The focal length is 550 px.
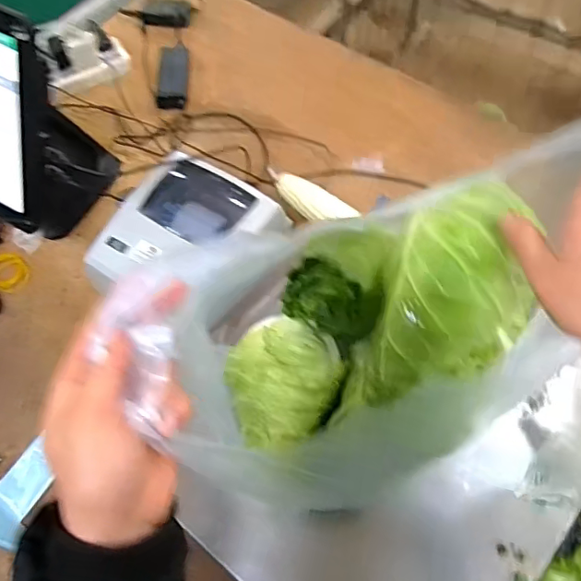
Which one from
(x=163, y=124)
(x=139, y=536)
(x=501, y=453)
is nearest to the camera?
(x=139, y=536)

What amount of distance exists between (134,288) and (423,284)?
0.822 ft

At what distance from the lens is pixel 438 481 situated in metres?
0.575

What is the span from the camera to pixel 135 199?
73.0 centimetres

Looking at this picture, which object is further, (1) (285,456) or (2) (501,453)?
(2) (501,453)

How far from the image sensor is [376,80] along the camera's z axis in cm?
108.4

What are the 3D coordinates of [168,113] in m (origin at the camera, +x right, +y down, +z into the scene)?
(-0.228, -0.325, 1.020)

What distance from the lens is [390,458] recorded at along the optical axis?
0.506 meters

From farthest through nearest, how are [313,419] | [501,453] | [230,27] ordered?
[230,27]
[501,453]
[313,419]

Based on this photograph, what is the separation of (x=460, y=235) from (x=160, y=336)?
0.269 metres

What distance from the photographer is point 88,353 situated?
1.034ft

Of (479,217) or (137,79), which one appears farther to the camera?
(137,79)

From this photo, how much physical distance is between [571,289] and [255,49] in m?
0.913

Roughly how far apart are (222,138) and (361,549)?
2.300 ft

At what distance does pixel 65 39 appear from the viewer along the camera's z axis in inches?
39.51

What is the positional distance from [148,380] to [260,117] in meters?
0.794

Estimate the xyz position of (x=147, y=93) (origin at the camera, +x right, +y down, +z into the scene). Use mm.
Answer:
(-269, -365, 1026)

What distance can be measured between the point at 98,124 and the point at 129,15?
243mm

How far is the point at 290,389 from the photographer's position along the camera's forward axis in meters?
0.518

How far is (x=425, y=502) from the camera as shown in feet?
1.861

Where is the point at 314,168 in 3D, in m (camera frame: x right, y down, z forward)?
(0.037, -0.204, 0.943)

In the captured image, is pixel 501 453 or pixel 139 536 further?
pixel 501 453

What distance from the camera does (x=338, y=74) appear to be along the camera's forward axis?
43.22 inches
